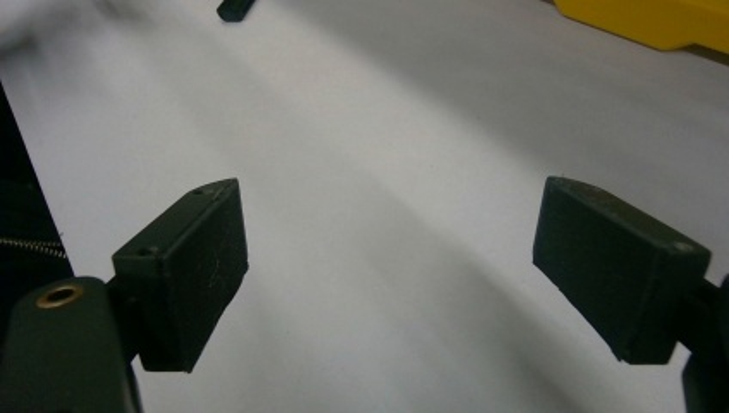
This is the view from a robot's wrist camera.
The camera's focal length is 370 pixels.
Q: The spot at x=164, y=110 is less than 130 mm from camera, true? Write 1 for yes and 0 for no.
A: 0
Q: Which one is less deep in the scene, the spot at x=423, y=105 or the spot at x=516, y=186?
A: The spot at x=516, y=186
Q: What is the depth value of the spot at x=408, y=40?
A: 201 mm
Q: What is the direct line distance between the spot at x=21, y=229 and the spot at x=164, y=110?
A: 114 mm
